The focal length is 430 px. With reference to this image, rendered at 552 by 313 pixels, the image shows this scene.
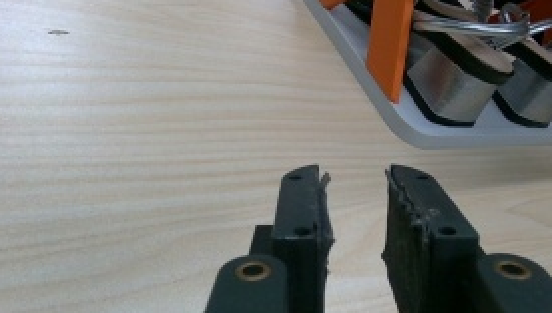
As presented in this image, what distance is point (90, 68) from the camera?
0.220m

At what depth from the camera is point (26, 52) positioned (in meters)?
0.212

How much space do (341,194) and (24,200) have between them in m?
0.139

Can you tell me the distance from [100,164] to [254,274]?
0.434 ft

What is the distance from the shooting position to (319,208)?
0.293 ft

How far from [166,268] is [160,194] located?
0.113 ft

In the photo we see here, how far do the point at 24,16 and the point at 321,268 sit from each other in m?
0.218

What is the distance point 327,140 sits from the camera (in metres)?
0.252

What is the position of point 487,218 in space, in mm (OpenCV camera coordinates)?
(134, 39, 260)

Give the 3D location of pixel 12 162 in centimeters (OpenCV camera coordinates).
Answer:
(-9.8, 0.2, 17.2)

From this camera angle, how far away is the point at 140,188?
184 mm

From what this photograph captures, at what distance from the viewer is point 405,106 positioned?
0.956 feet

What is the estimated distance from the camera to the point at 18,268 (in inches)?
5.78

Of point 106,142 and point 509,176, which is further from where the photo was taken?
point 509,176

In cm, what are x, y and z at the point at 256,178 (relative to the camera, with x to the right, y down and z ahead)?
(-0.9, 1.1, 21.0)

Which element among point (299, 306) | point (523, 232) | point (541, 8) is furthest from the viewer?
point (541, 8)

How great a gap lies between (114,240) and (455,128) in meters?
0.234

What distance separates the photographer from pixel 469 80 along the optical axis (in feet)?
0.910

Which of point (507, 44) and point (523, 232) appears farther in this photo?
point (507, 44)

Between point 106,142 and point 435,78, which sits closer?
point 106,142

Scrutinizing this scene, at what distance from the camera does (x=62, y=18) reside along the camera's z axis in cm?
23.8

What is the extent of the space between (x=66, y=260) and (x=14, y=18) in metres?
0.136

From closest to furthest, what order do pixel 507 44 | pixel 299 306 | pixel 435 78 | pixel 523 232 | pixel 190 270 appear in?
pixel 299 306 → pixel 190 270 → pixel 523 232 → pixel 435 78 → pixel 507 44
